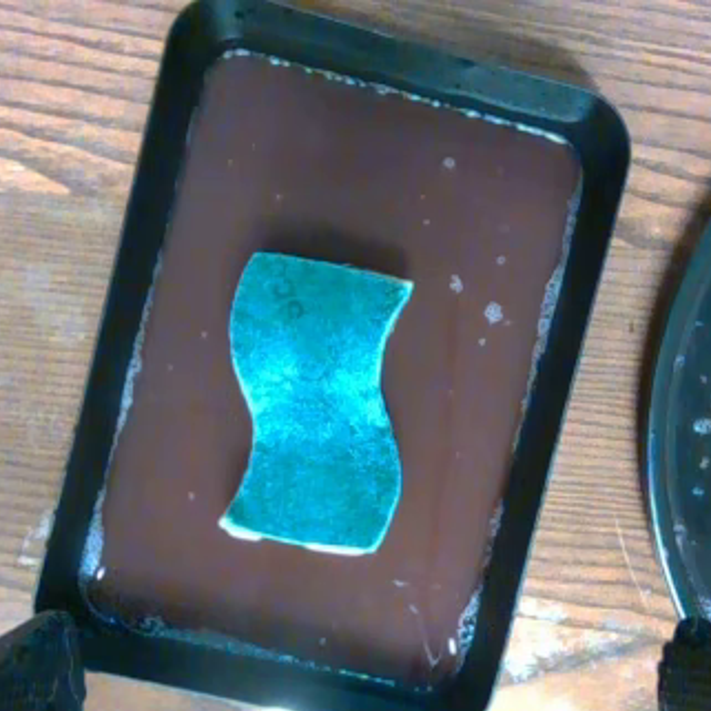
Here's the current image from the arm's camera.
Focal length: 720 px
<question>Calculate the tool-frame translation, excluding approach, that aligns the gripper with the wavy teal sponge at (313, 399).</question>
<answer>You'd move 2 centimetres to the left and 6 centimetres down.</answer>
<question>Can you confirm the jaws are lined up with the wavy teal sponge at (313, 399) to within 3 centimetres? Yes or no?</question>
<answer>no</answer>
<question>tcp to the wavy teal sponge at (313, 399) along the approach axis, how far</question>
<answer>Roughly 19 centimetres ahead of the tips.</answer>
